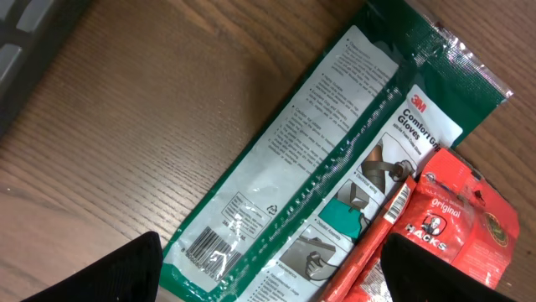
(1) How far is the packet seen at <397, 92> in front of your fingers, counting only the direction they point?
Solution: The packet seen at <397, 92> is 14.3 centimeters ahead.
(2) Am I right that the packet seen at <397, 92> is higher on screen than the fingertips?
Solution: Yes.
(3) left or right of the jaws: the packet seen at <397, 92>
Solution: Looks like right.
